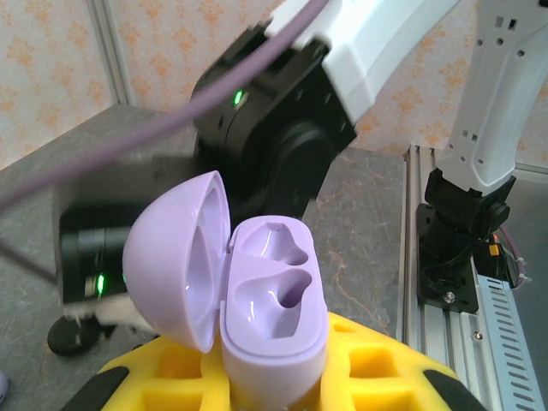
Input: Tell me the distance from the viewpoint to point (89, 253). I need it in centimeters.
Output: About 14.6 cm from the camera.
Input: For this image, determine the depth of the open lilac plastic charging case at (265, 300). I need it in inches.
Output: About 2.7 in.
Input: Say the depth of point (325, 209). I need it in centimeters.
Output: The camera is 55.2 cm from point (325, 209).
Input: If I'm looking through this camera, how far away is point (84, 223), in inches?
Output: Depth: 5.6 in.
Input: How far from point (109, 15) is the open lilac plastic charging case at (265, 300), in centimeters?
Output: Looks like 89.5 cm.
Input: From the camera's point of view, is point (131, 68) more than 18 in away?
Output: yes
